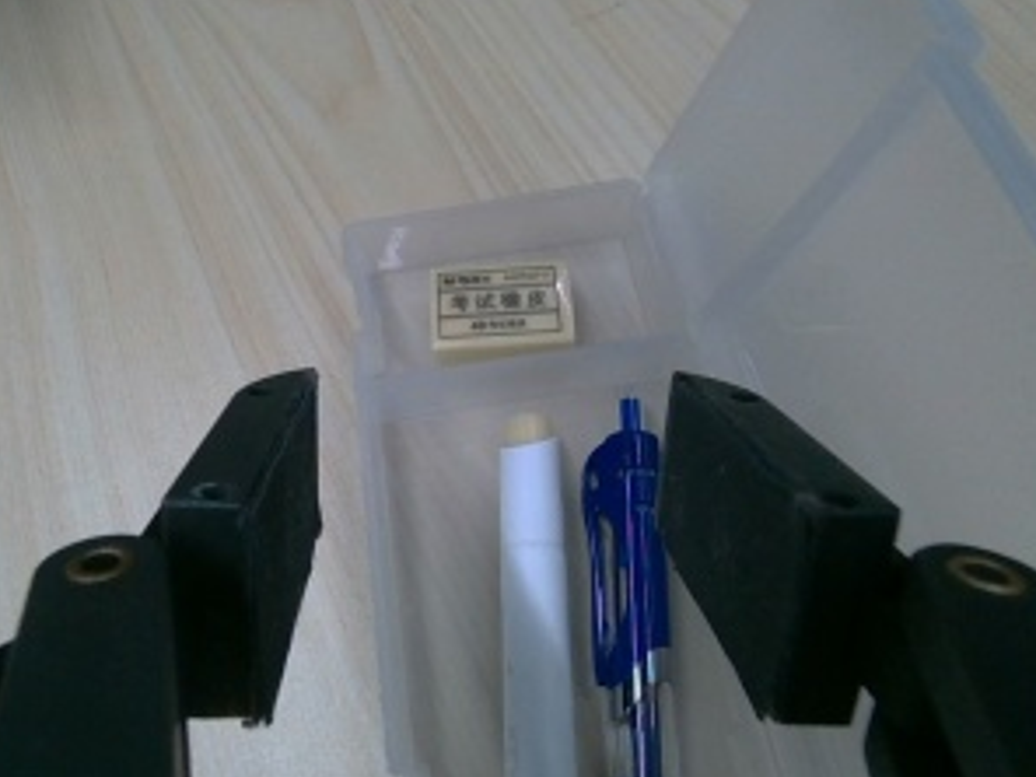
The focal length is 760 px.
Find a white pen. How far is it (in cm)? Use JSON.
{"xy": [533, 596], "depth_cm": 14.6}
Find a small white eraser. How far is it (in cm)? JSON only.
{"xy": [502, 306], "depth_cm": 17.4}
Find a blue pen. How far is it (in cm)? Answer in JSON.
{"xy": [621, 565], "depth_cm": 14.8}
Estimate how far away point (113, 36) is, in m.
0.253
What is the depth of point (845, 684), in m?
0.072
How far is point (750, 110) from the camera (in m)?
0.141
